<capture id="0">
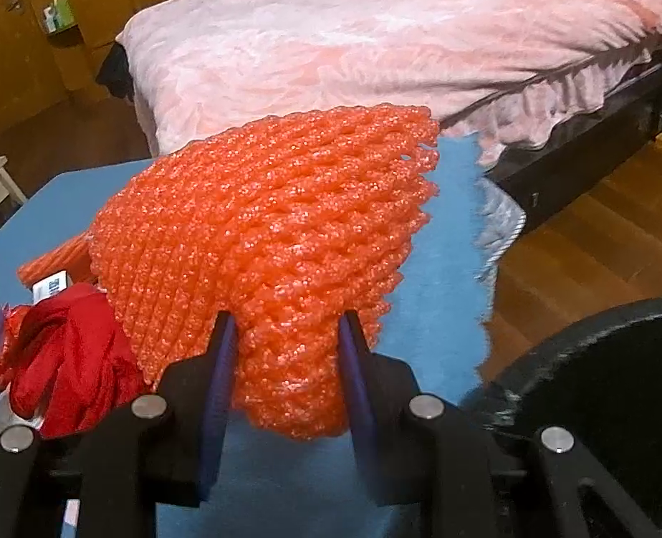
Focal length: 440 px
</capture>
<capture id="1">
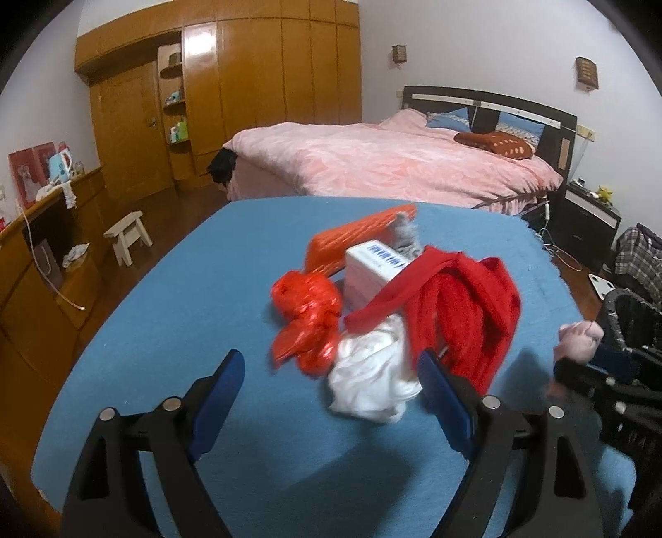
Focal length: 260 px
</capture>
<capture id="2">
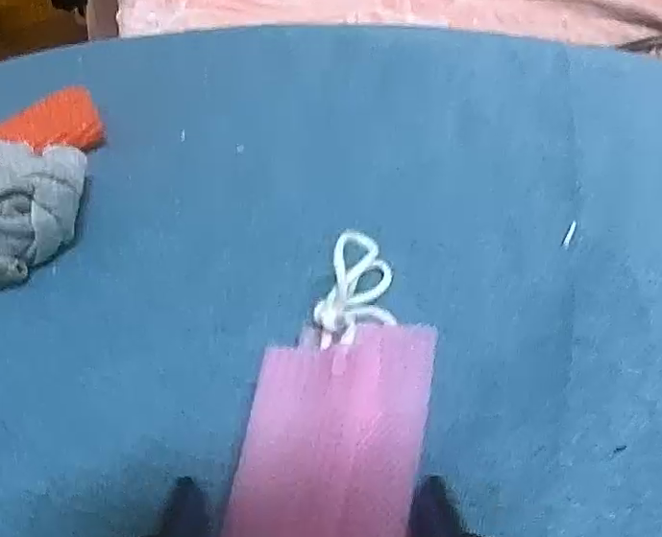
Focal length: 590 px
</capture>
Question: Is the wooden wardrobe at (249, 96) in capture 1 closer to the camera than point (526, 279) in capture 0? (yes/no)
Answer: no

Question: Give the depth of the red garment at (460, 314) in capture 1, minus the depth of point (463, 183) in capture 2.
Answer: -80mm

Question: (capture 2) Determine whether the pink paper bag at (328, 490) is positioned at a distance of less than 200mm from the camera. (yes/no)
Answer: yes

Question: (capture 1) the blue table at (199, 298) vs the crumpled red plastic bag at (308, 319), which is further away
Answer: the blue table

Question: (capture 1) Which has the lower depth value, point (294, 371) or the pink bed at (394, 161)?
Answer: point (294, 371)

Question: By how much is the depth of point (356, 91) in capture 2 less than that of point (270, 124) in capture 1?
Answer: 2256mm

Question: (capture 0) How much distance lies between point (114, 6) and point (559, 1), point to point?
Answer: 2740mm

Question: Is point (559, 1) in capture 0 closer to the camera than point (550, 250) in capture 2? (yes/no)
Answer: no

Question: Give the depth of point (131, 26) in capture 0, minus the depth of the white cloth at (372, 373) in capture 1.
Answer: 1199mm

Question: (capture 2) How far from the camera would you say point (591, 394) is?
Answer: 142mm

